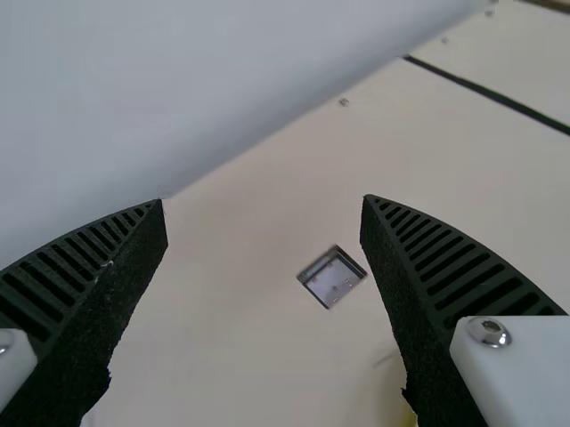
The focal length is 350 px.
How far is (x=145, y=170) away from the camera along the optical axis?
45.9 centimetres

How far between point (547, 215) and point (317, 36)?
1.255 ft

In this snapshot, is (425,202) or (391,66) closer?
(425,202)

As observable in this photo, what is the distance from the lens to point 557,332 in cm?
6.7

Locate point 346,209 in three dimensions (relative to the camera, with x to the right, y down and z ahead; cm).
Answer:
(7.7, 0.2, 43.0)

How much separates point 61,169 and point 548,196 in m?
0.571

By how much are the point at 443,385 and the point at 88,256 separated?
3.73 inches

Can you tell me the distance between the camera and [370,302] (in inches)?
14.16

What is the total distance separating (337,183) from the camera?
0.455m

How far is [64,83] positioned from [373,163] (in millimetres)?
369

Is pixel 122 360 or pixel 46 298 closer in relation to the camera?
pixel 46 298

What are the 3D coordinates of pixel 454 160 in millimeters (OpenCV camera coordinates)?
(225, -63, 459)

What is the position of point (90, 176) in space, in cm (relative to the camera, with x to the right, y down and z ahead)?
(-23.5, -3.8, 41.7)

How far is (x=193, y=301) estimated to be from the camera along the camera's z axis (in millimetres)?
373

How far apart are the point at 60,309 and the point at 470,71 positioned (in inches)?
25.43

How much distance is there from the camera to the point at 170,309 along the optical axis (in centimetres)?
36.9

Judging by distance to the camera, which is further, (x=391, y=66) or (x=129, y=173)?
(x=391, y=66)

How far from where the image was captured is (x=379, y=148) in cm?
48.5

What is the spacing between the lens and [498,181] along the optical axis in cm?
43.2

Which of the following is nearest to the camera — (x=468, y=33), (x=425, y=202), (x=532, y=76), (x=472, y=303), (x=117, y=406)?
(x=472, y=303)

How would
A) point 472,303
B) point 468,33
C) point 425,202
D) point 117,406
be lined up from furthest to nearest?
point 468,33, point 425,202, point 117,406, point 472,303

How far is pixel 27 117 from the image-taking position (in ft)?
1.126

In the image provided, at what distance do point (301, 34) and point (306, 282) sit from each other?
34.7cm
